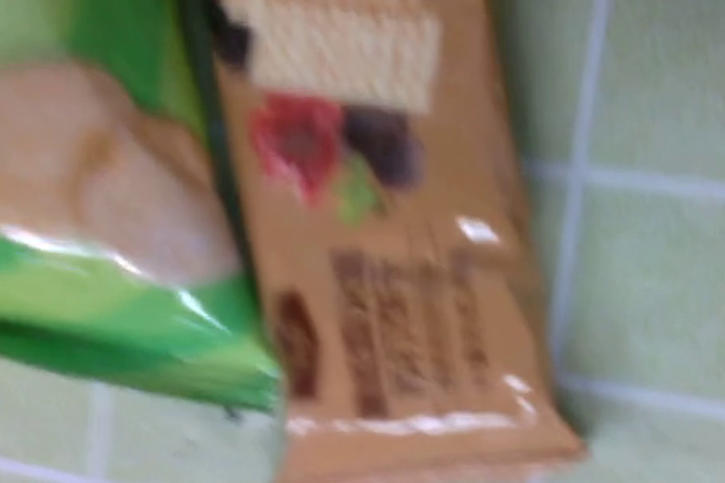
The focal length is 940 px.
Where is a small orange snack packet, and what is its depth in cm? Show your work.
Location: (360, 71)
Opposite edges: (244, 202), (516, 161)
Size in the image = sqrt((516 - 244)^2 + (202 - 161)^2) = 275 px
True size: about 5.3 cm
Depth = focal length * true size / size in the image = 940 * 5.3 / 275 = 18.1 cm
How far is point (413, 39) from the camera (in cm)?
17.7
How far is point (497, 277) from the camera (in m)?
0.17
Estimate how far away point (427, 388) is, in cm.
17.7
